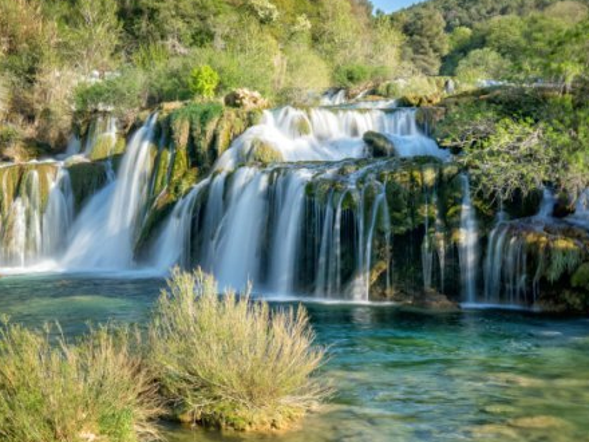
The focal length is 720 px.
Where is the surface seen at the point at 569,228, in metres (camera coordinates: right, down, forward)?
(5.63, 0.14, 15.88)

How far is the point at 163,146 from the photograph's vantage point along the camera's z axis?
81.2 ft

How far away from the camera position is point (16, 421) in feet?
18.5

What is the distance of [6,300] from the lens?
649 inches

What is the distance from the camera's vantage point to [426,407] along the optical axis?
8692 millimetres

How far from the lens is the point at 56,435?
582cm

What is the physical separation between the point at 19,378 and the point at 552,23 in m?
16.8

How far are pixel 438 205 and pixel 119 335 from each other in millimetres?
9702

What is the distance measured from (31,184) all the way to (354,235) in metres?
13.4

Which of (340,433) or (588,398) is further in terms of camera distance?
(588,398)

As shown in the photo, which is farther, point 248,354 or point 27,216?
point 27,216

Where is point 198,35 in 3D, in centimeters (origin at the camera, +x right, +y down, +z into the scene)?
(-597, -1156, 4459)

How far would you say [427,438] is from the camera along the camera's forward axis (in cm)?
761

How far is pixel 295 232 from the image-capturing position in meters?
18.1

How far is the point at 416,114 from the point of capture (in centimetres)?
2418

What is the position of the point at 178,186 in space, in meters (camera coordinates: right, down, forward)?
(-3.81, -1.13, 23.53)

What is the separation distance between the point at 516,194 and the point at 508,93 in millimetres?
3814

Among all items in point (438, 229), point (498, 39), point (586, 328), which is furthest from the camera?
point (498, 39)

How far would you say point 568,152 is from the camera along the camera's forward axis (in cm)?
1527

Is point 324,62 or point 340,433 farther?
point 324,62

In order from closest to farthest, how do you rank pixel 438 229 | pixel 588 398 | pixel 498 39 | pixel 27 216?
pixel 588 398 → pixel 438 229 → pixel 27 216 → pixel 498 39

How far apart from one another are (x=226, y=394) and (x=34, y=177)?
19.9 metres

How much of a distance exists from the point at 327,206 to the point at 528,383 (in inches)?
332
